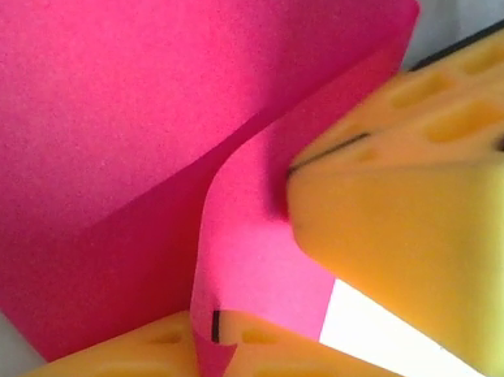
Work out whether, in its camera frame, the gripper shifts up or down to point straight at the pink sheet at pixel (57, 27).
up

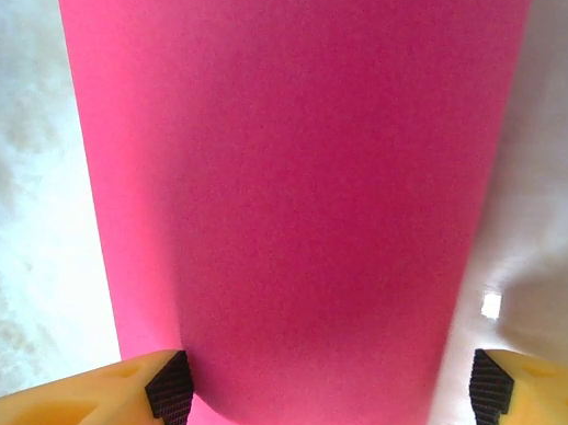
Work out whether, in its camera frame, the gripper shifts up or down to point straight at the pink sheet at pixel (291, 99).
up

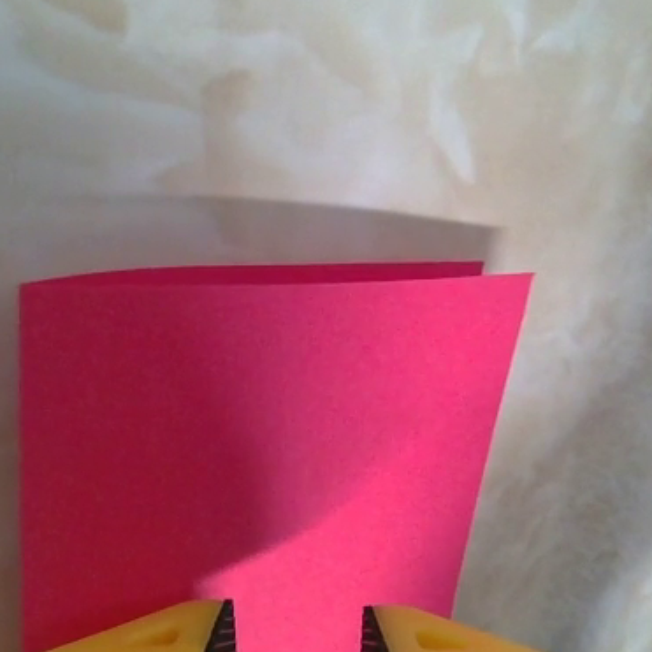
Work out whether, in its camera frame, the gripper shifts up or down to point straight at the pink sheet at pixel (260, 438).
up

